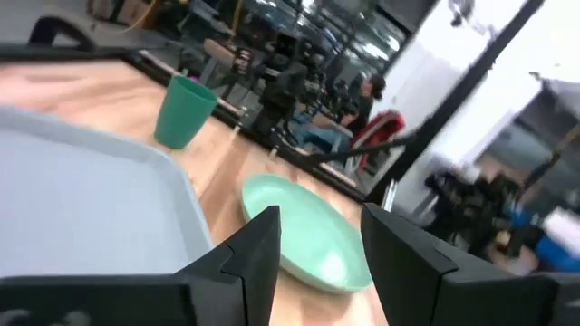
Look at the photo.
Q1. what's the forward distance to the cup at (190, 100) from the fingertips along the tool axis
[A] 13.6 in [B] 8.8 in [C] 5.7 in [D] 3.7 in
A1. A

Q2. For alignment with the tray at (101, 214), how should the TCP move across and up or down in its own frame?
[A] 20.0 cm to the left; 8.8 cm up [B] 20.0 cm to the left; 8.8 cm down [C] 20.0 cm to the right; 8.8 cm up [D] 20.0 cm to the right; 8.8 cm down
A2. B

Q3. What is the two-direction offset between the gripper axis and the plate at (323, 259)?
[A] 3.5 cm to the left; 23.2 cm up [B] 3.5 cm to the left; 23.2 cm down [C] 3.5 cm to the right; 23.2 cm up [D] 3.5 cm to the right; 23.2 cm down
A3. D

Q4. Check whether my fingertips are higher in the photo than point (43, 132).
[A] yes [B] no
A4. B

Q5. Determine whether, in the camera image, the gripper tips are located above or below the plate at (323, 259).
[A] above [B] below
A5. A

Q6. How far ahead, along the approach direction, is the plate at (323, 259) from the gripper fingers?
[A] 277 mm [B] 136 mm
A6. A

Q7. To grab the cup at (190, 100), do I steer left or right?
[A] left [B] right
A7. A

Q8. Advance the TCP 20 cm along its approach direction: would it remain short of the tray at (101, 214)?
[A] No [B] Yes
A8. A

